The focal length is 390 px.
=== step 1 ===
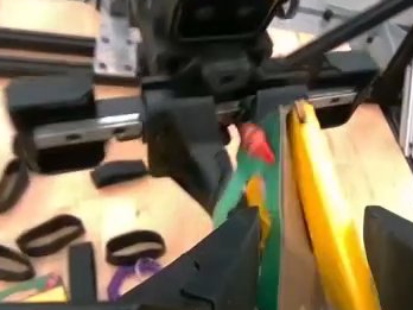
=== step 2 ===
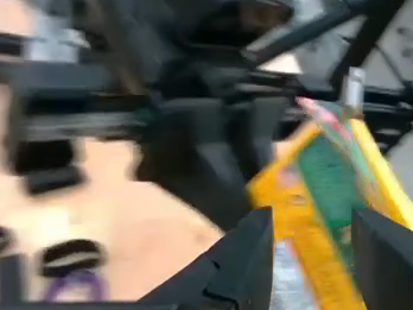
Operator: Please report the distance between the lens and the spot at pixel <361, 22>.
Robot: 0.520 metres
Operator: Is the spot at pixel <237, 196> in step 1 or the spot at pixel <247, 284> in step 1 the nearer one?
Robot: the spot at pixel <247, 284> in step 1
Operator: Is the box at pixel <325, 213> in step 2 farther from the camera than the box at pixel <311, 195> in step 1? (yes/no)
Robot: yes
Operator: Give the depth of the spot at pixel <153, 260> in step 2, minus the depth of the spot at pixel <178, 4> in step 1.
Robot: 0.253 metres
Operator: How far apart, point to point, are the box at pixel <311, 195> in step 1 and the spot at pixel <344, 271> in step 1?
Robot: 0.023 metres
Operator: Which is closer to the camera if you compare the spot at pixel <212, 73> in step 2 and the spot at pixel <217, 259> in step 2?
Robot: the spot at pixel <217, 259> in step 2
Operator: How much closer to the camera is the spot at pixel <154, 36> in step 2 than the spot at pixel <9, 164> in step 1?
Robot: 0.233 metres
